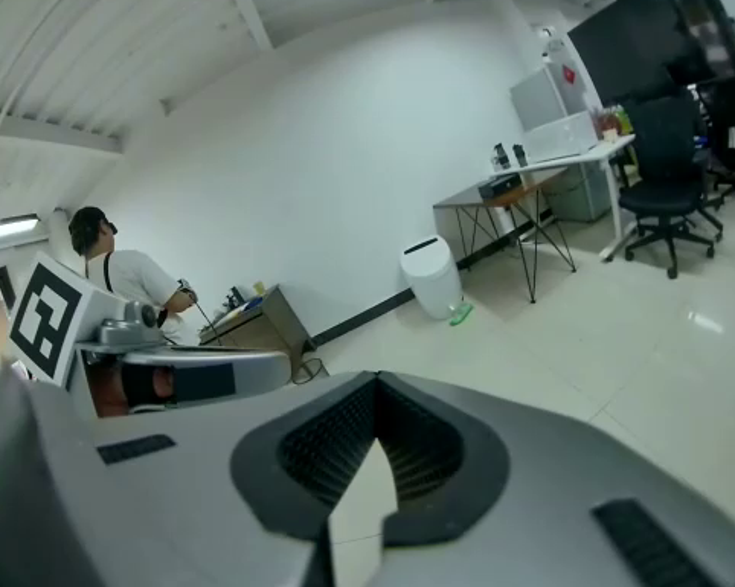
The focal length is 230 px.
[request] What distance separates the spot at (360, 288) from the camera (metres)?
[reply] 2.108 m.
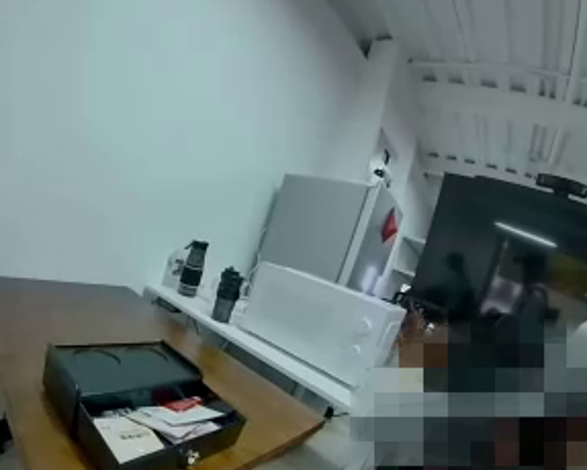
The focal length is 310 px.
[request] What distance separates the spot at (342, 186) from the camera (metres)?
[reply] 1.525 m.
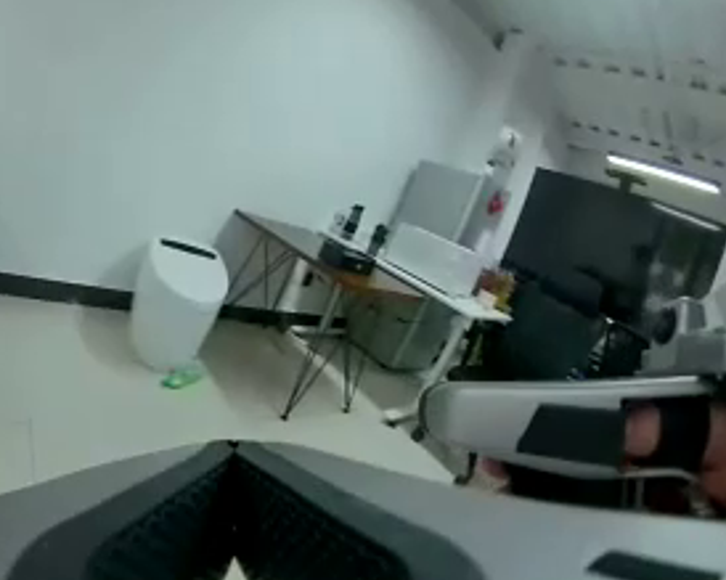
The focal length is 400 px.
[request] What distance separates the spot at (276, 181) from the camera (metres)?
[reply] 2.251 m.
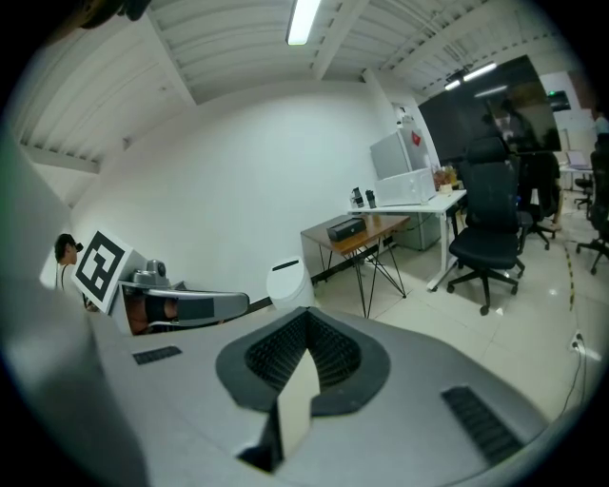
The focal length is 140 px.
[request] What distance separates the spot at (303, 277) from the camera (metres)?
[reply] 1.218 m.
